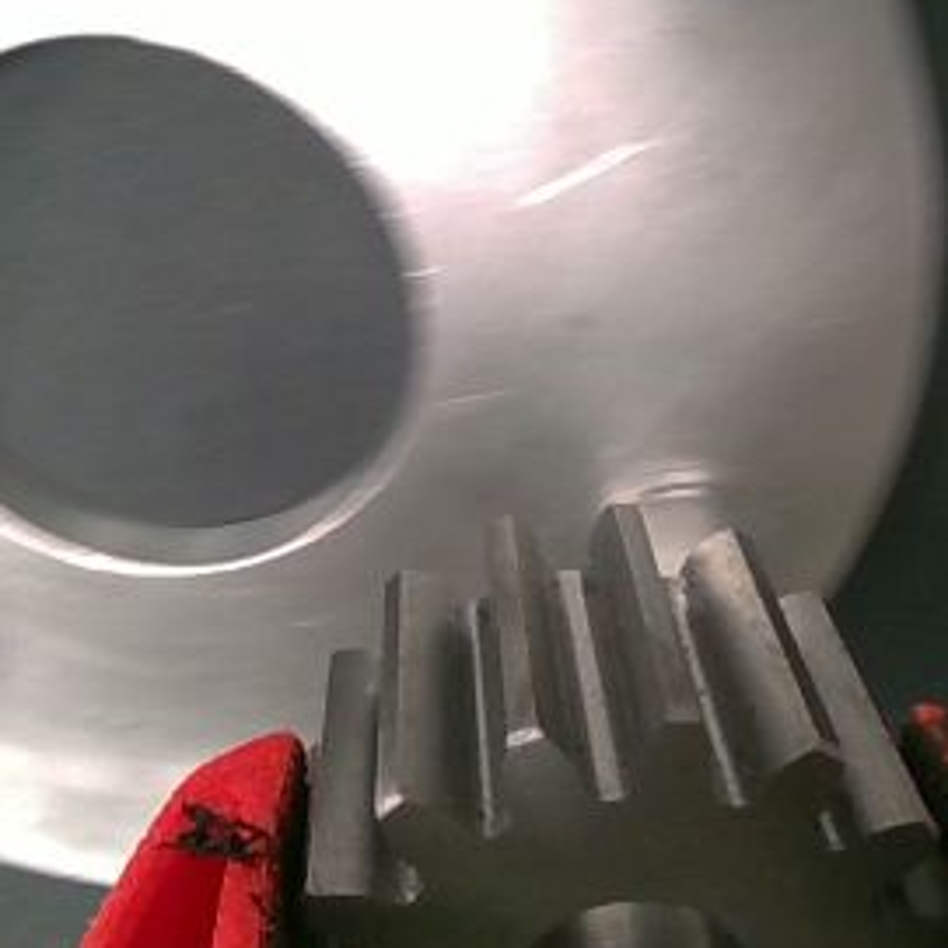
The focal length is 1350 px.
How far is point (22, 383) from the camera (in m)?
0.126
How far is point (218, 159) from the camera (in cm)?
11.6
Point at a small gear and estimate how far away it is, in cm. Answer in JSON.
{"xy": [627, 883], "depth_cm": 8.0}
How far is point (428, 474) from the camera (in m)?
0.127
